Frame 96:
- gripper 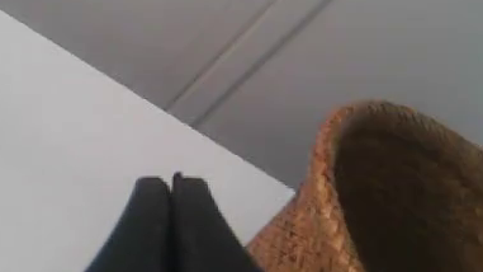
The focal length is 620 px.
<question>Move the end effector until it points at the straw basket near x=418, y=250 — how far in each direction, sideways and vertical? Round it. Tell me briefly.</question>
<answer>The move is 20 cm right and 24 cm down.</answer>
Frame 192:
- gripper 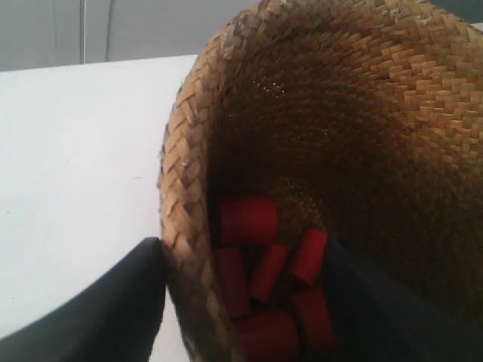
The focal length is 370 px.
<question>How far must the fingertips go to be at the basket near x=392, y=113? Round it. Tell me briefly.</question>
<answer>Looks like 21 cm.</answer>
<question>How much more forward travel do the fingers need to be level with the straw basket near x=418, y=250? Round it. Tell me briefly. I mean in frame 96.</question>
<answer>The straw basket near x=418, y=250: 31 cm.</answer>
